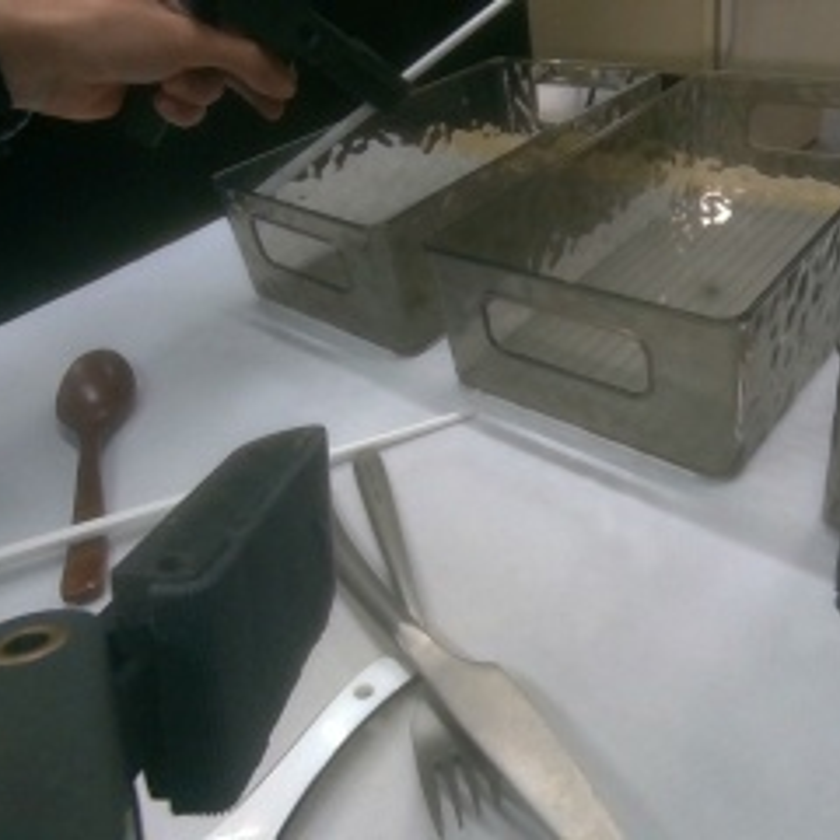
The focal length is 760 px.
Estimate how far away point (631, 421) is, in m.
0.31
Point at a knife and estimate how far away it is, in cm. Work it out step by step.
Position in the image: (484, 705)
Opposite edges: (442, 705), (488, 663)
Size in pixels = √((488 - 442)² + (705 - 663)²) = 62 px
Real size ≈ 1.9 cm
Distance = focal length · real size / size in pixels = 760 · 1.9 / 62 = 23.3 cm
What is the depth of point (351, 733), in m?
0.23
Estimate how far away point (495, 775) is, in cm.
21.3
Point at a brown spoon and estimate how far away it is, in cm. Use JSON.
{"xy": [92, 400], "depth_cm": 39.1}
